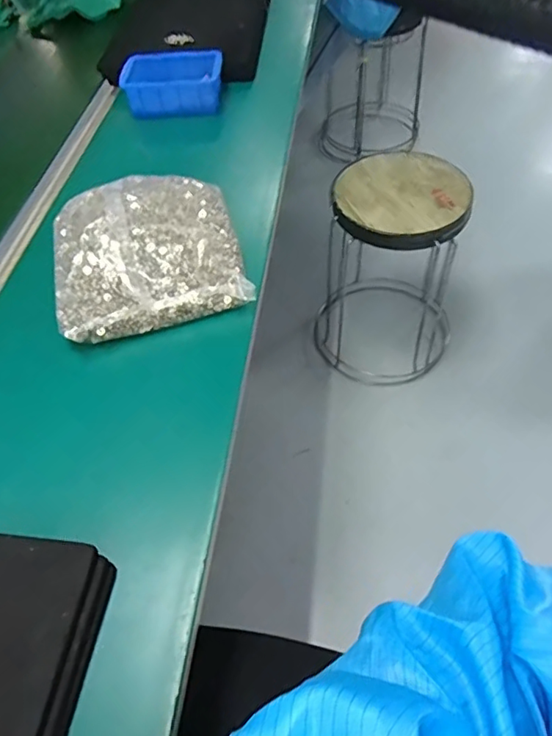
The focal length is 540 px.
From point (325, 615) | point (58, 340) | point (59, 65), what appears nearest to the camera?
point (58, 340)

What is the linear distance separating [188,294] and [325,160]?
1.613 metres

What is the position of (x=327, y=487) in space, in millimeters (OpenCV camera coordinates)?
(124, 285, 1285)

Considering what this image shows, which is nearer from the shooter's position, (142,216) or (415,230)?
(142,216)

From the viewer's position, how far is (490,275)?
5.025ft

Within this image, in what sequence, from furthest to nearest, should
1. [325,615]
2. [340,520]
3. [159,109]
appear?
1. [340,520]
2. [325,615]
3. [159,109]

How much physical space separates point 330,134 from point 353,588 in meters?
1.554

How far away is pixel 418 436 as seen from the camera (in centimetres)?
136.8

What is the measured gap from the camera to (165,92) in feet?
2.603

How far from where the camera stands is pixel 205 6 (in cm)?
95.4

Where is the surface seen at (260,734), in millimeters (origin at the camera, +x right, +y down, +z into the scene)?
(-5, 126, 185)

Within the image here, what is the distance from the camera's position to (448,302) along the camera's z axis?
1.518 m

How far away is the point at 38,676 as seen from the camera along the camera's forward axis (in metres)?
0.357

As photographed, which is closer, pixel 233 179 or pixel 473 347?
pixel 233 179

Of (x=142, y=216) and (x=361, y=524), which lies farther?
(x=361, y=524)

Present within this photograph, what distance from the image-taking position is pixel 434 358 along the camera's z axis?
1419mm

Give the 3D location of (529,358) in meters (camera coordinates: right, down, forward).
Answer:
(0.689, -0.025, 1.461)

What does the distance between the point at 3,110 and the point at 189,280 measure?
0.676m

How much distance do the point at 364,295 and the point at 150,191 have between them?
1.023 metres

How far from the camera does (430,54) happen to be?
1.752 m

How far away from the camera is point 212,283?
563 millimetres

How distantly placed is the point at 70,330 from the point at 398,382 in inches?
40.12

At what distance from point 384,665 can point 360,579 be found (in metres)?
1.036
